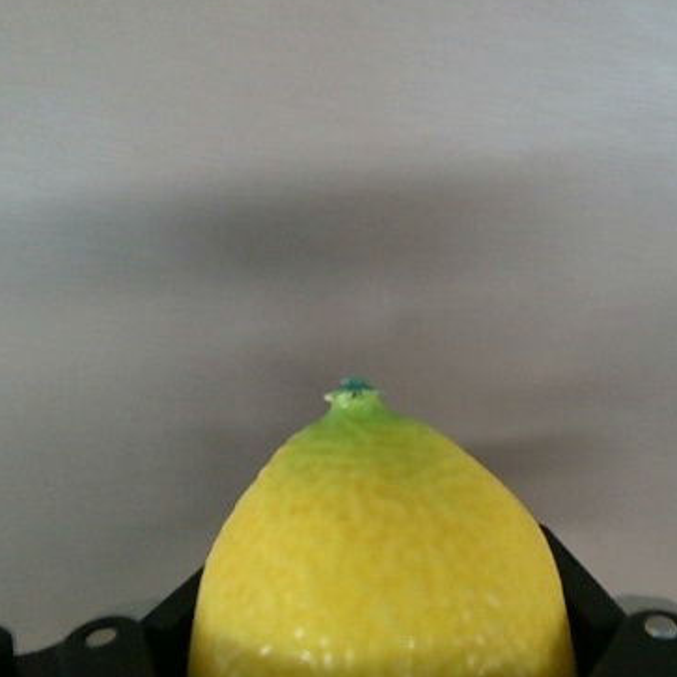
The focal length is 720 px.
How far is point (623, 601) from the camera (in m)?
0.12
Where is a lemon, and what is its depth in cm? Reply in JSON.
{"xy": [379, 588], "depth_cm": 9.6}
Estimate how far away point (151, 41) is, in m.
0.21
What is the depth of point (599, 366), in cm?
21.4
